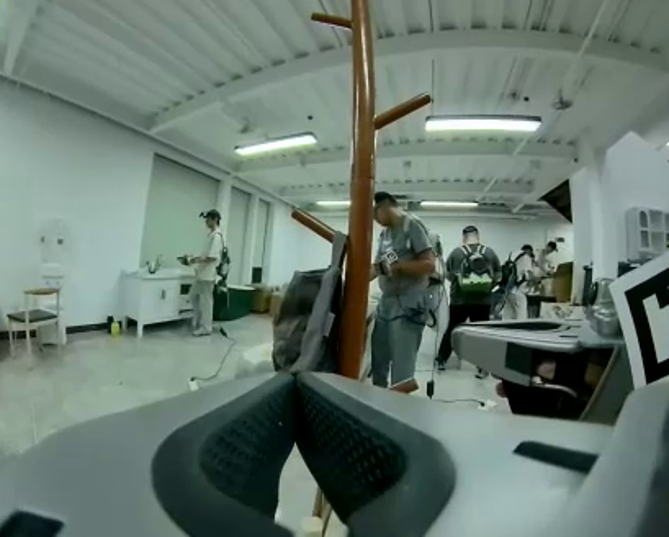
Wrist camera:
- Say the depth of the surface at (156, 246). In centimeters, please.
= 380.0
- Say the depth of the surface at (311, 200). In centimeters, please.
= 644.7
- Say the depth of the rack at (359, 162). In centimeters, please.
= 34.9
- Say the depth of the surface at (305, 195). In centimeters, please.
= 643.3
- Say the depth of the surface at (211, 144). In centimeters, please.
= 414.2
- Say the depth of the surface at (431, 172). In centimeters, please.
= 539.0
